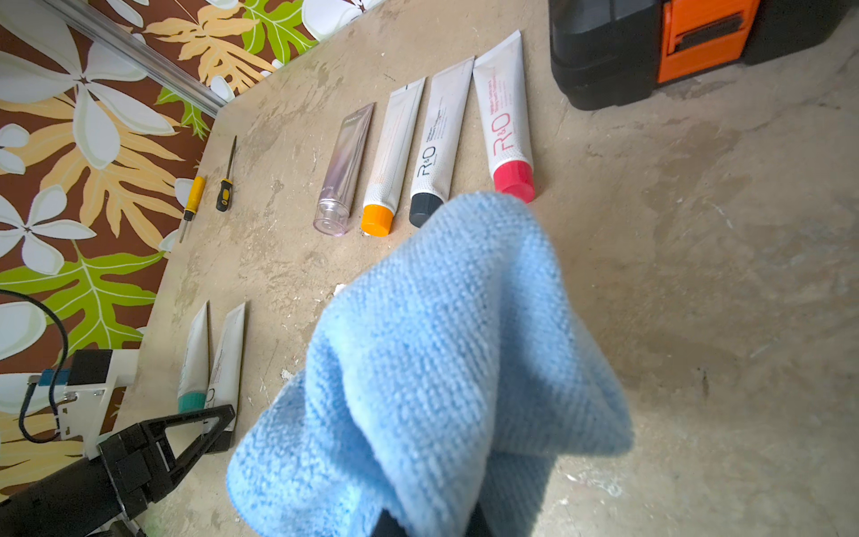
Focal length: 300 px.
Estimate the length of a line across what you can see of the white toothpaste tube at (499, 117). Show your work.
True span ~ 3.6 cm
Edge pixels: (481, 120), (527, 115)
Apparent span = sqrt((527 - 481)**2 + (120 - 115)**2) = 46 px
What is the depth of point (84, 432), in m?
0.27
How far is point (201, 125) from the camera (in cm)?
72.8
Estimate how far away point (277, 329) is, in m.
0.36
